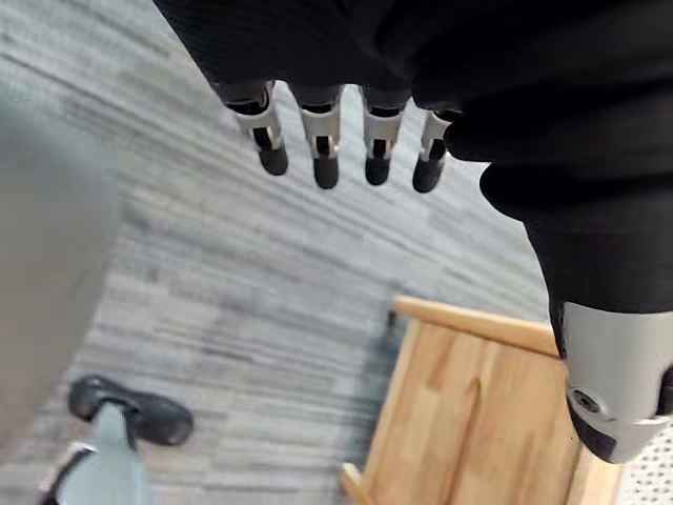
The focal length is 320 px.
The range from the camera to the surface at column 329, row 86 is 8.4 centimeters.
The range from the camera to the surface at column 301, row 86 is 8.4 centimeters.
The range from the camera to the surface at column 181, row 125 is 52.8 centimeters.
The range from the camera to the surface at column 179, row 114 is 52.6 centimeters.
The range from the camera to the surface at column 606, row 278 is 6.1 centimeters.
